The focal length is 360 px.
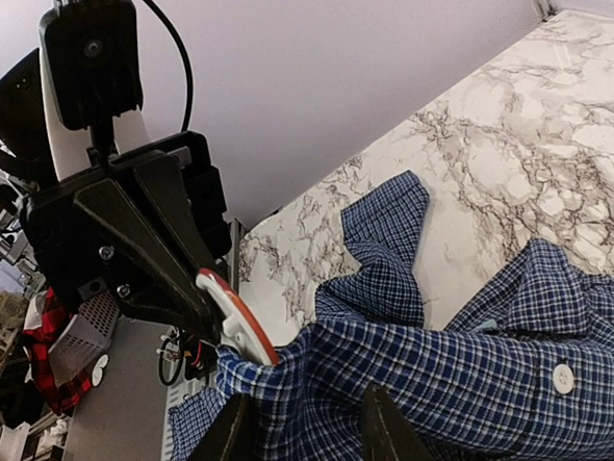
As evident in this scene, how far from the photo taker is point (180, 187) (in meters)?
0.135

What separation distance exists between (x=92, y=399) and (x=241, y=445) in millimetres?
706

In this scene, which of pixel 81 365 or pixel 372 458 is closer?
pixel 372 458

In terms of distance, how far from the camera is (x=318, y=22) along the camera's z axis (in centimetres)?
48.5

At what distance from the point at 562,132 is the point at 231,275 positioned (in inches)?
18.76

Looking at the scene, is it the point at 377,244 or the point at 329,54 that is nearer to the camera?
the point at 377,244

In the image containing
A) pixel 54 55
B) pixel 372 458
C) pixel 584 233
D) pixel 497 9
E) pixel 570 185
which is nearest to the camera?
pixel 372 458

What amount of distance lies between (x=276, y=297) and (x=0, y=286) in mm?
3477

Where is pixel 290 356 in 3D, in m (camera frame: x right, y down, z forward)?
(-0.004, 0.034, 0.092)

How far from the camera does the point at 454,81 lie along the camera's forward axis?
1.832 feet

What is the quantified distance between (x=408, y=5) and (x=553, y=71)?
0.254 meters

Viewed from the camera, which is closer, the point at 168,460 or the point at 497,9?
the point at 168,460

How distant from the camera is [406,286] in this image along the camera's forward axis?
29.3 cm

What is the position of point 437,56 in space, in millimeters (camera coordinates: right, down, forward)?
(224, -294, 535)

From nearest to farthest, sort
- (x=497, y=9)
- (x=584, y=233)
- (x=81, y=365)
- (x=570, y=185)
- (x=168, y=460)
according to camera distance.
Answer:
(x=584, y=233) → (x=570, y=185) → (x=168, y=460) → (x=497, y=9) → (x=81, y=365)

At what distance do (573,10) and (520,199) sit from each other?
17.00 inches

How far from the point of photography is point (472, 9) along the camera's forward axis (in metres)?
0.497

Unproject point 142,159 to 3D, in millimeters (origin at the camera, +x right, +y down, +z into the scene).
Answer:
(-72, -31, 143)

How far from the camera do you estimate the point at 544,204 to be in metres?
0.270

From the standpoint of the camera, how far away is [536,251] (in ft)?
0.733

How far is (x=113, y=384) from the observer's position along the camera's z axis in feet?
1.795

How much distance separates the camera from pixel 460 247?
1.005ft
